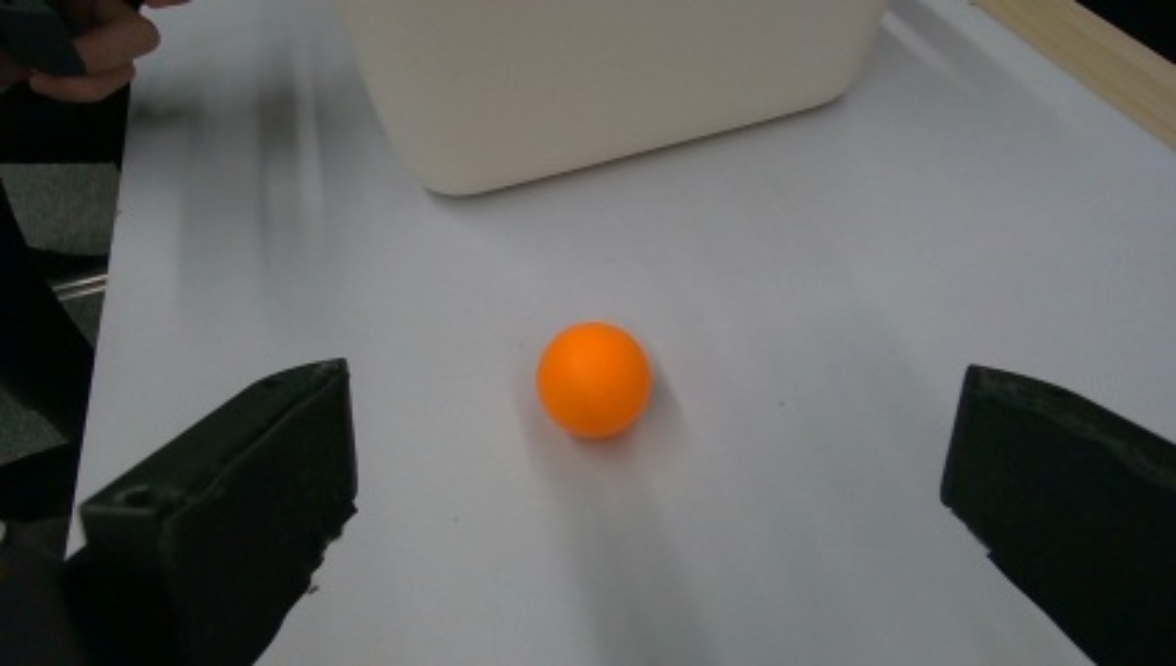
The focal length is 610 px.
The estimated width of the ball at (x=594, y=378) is 1.5 inches.
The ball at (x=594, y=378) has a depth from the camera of 7.7 inches.
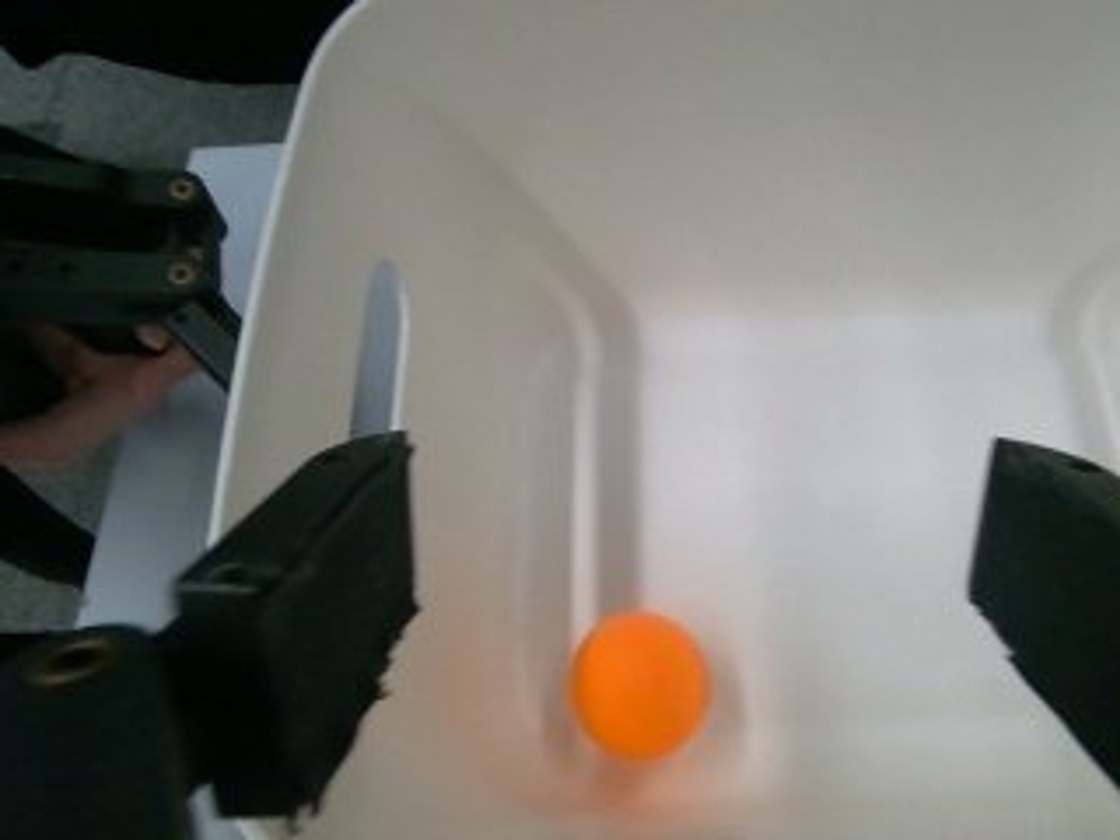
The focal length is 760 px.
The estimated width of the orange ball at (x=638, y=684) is 1.6 inches.
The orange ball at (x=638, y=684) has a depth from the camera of 8.4 inches.
